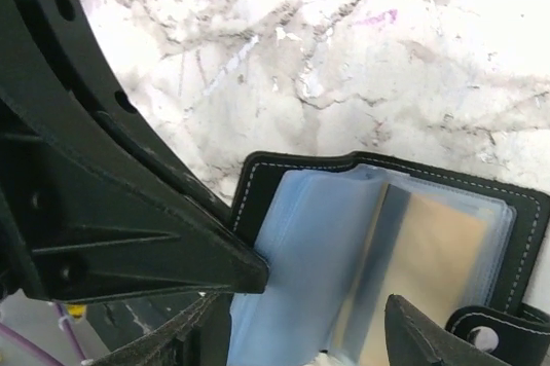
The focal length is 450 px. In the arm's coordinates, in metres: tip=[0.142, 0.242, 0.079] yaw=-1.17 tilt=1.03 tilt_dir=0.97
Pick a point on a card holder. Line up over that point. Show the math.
Card holder: at (278, 348)
Going straight down, the gripper lands at: (400, 284)
Offset right in the image ≈ -0.035 m
Offset up in the image ≈ -0.025 m
Image right, in the arm's axes = (cos(yaw), sin(yaw)) = (cos(-1.17), sin(-1.17)) = (0.390, -0.921)
Image up, in the arm's axes = (-sin(yaw), cos(yaw)) = (0.921, 0.390)
Move = offset right × image right + offset up × image up = -0.035 × (0.390, -0.921) + (-0.025) × (0.921, 0.390) = (-0.037, 0.022) m
New position = tip + move = (0.142, 0.242) + (-0.037, 0.022) = (0.105, 0.264) m
Distance to move = √((-0.037)² + 0.022²) = 0.043 m
Lined up before the move (within 0.02 m)? 0.043 ≥ 0.02, so no
